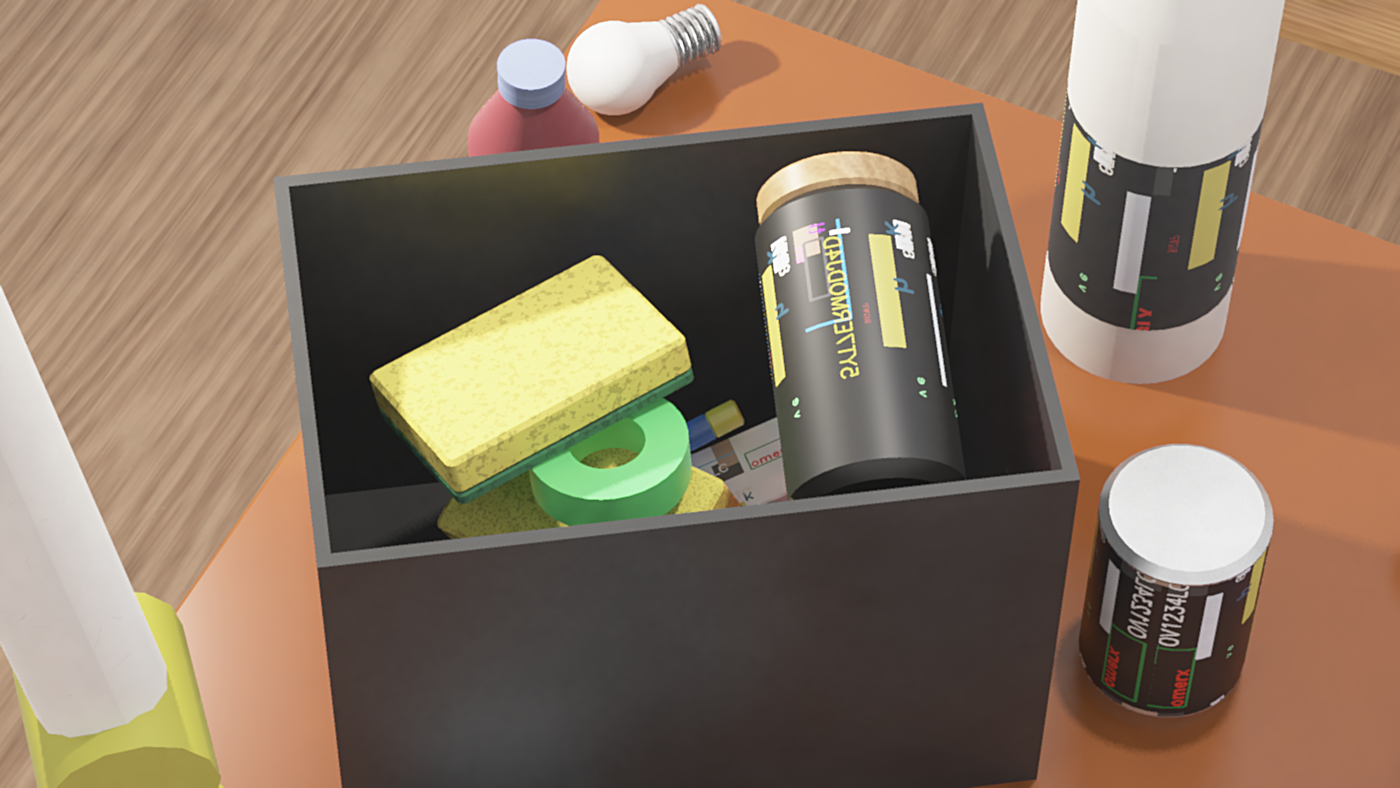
the can aperture needed (m) = 0.07
closer: the bulb or the can = can
real distance the bulb at pixel (x=637, y=58) to the sponge at pixel (x=531, y=378) (m) = 0.34
